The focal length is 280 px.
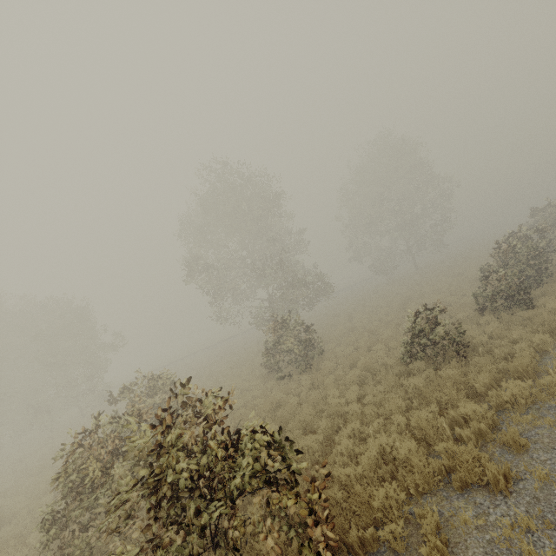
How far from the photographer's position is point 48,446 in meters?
20.0

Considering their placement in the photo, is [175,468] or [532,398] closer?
[175,468]

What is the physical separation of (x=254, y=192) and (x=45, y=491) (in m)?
23.2

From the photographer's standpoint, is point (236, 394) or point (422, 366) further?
point (236, 394)

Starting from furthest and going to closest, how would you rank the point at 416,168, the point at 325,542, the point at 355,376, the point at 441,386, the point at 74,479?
the point at 416,168, the point at 355,376, the point at 441,386, the point at 74,479, the point at 325,542

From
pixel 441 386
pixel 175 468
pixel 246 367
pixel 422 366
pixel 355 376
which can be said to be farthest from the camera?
pixel 246 367

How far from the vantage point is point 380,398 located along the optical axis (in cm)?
906

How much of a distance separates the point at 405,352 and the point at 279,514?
7.14m

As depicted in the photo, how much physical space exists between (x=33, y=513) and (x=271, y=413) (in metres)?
9.43

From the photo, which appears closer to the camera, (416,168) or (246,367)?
(246,367)

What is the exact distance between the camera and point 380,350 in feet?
43.7

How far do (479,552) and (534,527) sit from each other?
0.90 metres

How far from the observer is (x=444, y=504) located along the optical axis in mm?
4992

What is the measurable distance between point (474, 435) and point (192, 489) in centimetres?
590

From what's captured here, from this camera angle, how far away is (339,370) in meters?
13.0

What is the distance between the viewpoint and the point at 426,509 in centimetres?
488

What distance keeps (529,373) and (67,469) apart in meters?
11.8

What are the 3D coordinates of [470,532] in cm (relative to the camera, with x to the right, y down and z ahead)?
(304, 401, 439)

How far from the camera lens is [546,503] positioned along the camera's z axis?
4.36 metres

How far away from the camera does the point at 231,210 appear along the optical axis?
24938 mm

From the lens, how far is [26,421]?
82.0ft
